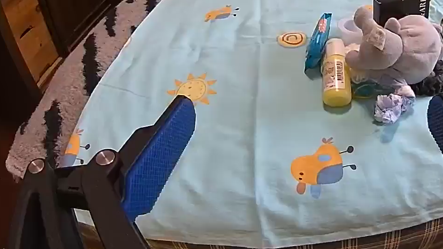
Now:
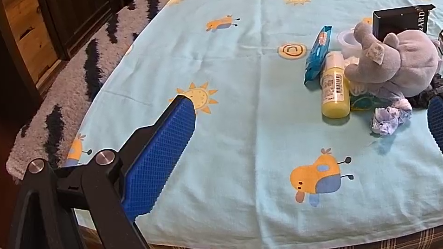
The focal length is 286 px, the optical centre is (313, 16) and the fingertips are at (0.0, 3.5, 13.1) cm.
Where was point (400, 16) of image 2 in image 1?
[401, 1]
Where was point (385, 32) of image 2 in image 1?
[386, 18]
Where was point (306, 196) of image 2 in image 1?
[307, 187]
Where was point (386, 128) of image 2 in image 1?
[389, 116]
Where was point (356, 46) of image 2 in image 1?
[357, 32]
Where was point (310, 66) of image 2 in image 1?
[310, 53]
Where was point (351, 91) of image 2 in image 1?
[352, 79]
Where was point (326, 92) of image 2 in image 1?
[327, 80]
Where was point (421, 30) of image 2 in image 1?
[423, 15]
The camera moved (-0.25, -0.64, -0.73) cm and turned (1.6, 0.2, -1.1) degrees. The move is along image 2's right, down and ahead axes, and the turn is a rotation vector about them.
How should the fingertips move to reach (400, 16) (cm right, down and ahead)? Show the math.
Same point in image 1: (401, 1)
Lens distortion: small
Without the rotation = (401, 1) rotated by (-1.6, -0.2, 1.1) degrees = (400, 11)
Shift in y = 11 - 16 = -5 px, too small to triangulate
Depth ≈ 34.5 cm
Right of the camera ≈ 10.9 cm
Down from the camera ≈ 0.0 cm
Offset = (right, down, depth) - fingertips = (10.9, 0.0, 34.5) - (0.0, 3.5, 13.1) = (10.9, -3.5, 21.4) cm
Between the fingers? no
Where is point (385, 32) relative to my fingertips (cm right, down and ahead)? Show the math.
Same point in image 1: (386, 18)
Lens distortion: small
Without the rotation = (386, 18) rotated by (-1.6, -0.2, 1.1) degrees = (385, 27)
Shift in y = 27 - 32 = -5 px, too small to triangulate
Depth ≈ 35.0 cm
Right of the camera ≈ 9.1 cm
Down from the camera ≈ 2.0 cm
Offset = (right, down, depth) - fingertips = (9.1, 2.0, 35.0) - (0.0, 3.5, 13.1) = (9.1, -1.5, 21.9) cm
Between the fingers? no
